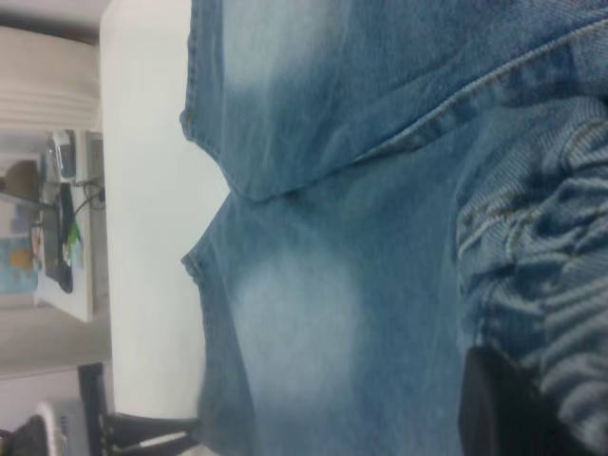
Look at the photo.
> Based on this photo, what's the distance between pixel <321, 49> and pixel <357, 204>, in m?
~0.091 m
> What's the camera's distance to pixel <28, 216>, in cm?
That's 255.6 cm.
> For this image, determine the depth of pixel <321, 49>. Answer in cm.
That's 33.0 cm.
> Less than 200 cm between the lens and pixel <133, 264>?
yes
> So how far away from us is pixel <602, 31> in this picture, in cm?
I'd say 20.0 cm.
